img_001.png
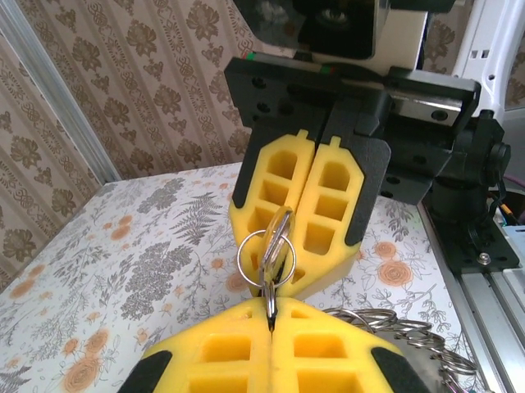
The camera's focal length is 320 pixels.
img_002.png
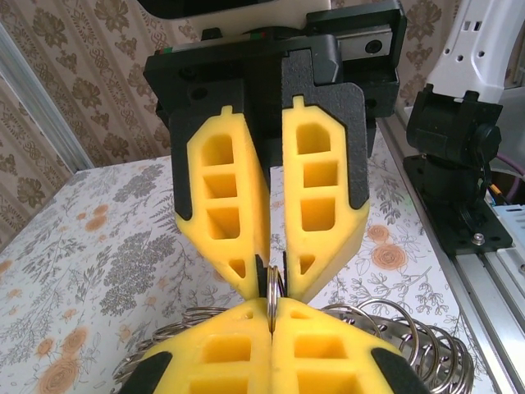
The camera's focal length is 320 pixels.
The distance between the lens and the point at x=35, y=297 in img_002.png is 46.3 cm.
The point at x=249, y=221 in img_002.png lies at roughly 9.9 cm from the camera.
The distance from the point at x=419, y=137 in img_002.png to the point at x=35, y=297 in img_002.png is 56.6 cm.
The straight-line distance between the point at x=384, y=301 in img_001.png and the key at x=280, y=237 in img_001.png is 30.4 cm.
